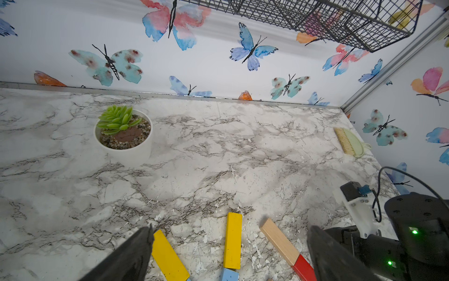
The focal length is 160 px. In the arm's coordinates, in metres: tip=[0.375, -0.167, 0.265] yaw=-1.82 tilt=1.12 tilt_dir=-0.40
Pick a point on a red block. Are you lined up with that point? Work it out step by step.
Red block: pixel (301, 267)
Spot straight below the gripper: (187, 254)
Gap right in the image ≈ 0.228 m
Gap up in the image ≈ -0.020 m
Image right, in the arm's axes = (cos(yaw), sin(yaw)) = (cos(-1.82), sin(-1.82)) = (-0.247, -0.969)
Image up, in the arm's axes = (-sin(yaw), cos(yaw)) = (0.969, -0.247)
Move = gap right * image right + gap up * image up = 0.228 * (-0.247, -0.969) + (-0.020) * (0.969, -0.247) = (-0.076, -0.216) m
New position = tip + move = (0.375, -0.167) + (-0.076, -0.216) = (0.299, -0.383) m
Distance to move = sqrt((-0.076)^2 + (-0.216)^2) = 0.229 m
Lined up (within 0.02 m)? 0.229 >= 0.02, so no
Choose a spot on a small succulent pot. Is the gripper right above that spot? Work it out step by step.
Small succulent pot: pixel (131, 151)
Spot straight below the gripper: (187, 254)
Gap right in the image ≈ -0.124 m
Gap up in the image ≈ 0.137 m
Image right, in the arm's axes = (cos(yaw), sin(yaw)) = (cos(-1.82), sin(-1.82)) = (-0.247, -0.969)
Image up, in the arm's axes = (-sin(yaw), cos(yaw)) = (0.969, -0.247)
Move = gap right * image right + gap up * image up = -0.124 * (-0.247, -0.969) + 0.137 * (0.969, -0.247) = (0.163, 0.086) m
New position = tip + move = (0.375, -0.167) + (0.163, 0.086) = (0.538, -0.081) m
Distance to move = sqrt(0.163^2 + 0.086^2) = 0.184 m
Lined up (within 0.02 m)? 0.184 >= 0.02, so no
